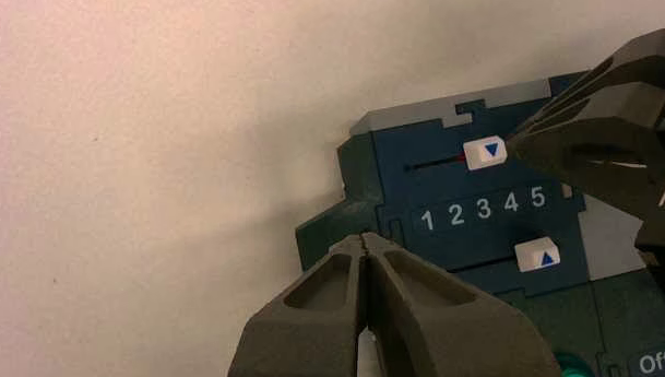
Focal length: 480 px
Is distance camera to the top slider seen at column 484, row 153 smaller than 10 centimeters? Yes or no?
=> No
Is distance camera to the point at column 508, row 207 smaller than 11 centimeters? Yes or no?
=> No
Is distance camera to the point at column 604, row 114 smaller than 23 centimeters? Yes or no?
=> Yes
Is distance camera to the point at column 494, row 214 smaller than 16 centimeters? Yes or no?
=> No
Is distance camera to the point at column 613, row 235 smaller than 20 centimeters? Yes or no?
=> No
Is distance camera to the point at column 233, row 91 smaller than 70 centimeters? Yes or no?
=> Yes
